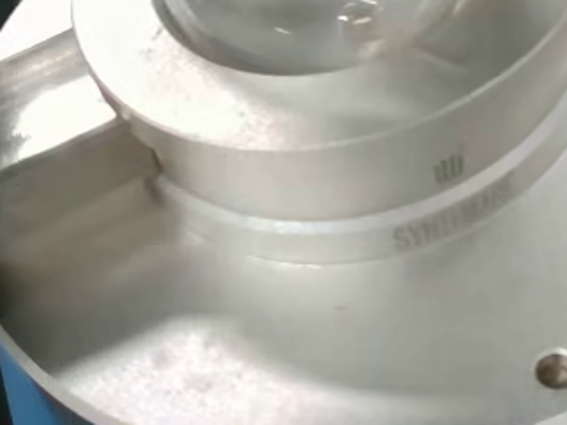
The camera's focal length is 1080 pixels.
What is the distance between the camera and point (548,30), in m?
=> Looks like 0.145 m.
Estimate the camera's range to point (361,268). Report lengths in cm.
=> Around 16.1 cm.
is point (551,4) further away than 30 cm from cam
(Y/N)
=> N
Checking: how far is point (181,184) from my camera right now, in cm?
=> 16.2 cm.
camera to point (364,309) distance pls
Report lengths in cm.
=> The depth is 15.7 cm.
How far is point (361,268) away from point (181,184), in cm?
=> Roughly 3.0 cm.
